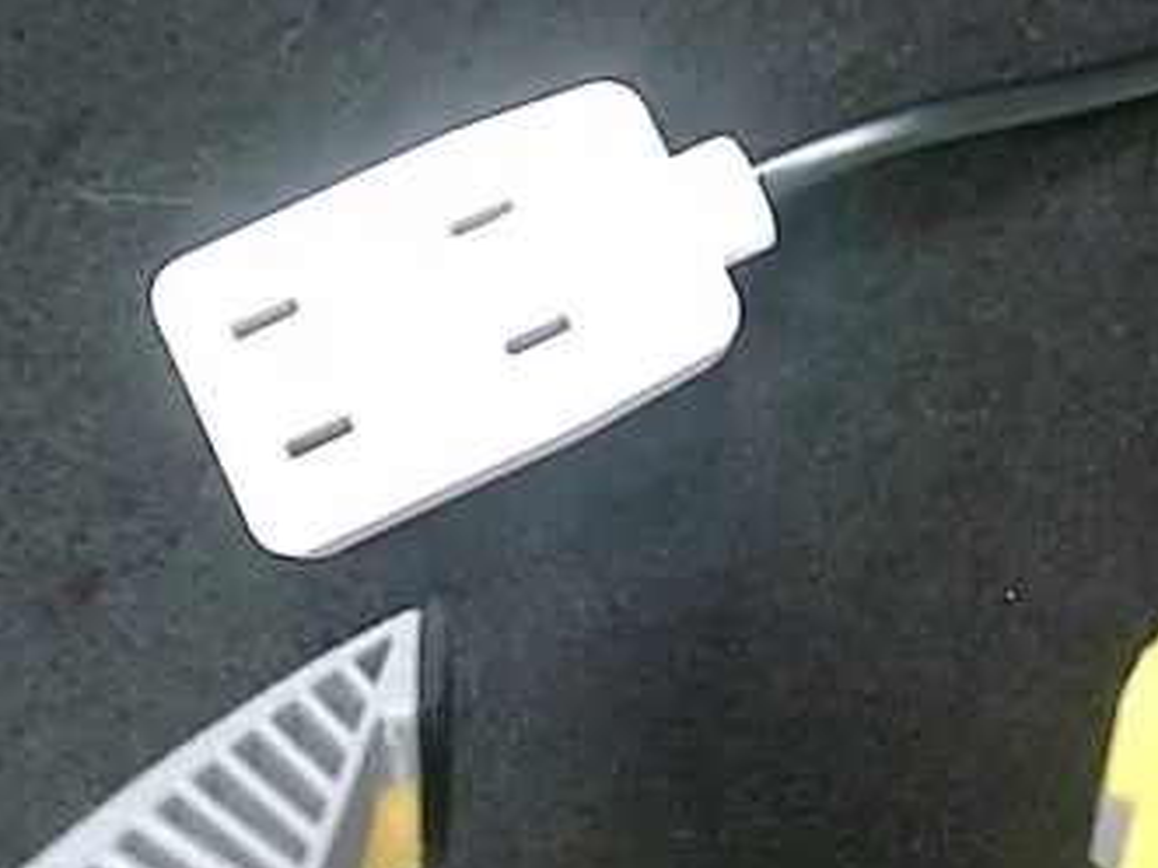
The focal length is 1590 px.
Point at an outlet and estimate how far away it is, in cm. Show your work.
Position in the image: (449, 313)
Edges: (205, 428), (757, 171)
Size in pixels = √((757 − 205)² + (428 − 171)²) = 609 px
True size ≈ 5.7 cm
Distance = focal length × true size / size in pixels = 1590 × 5.7 / 609 = 14.9 cm
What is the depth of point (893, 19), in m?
0.163
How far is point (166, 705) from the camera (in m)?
0.159
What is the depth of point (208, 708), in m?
0.159
